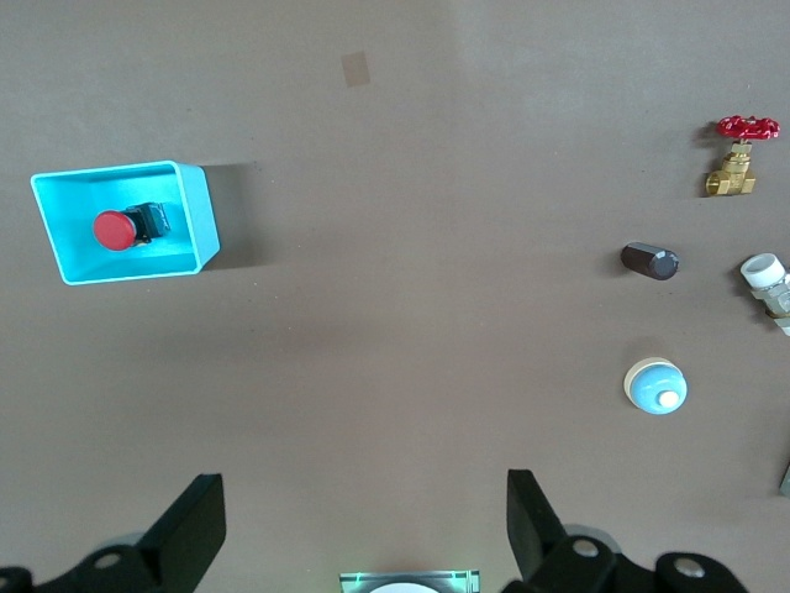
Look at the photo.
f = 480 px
the red button distance from fingertips	40.6cm
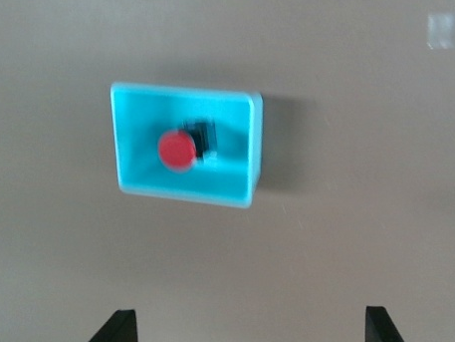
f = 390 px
the blue bin at pixel x=147, y=111 distance from fingertips	31.5cm
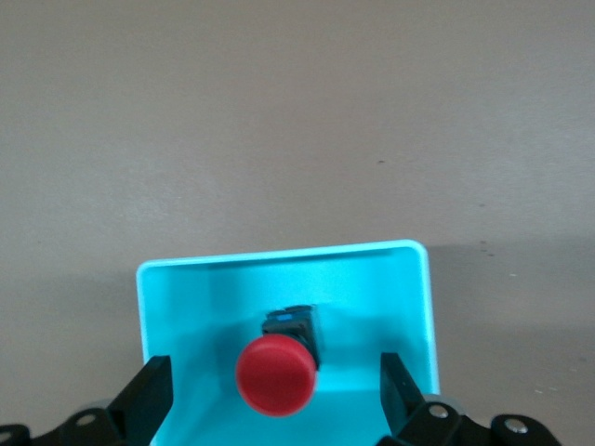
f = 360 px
the blue bin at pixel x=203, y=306 distance from fingertips	8.2cm
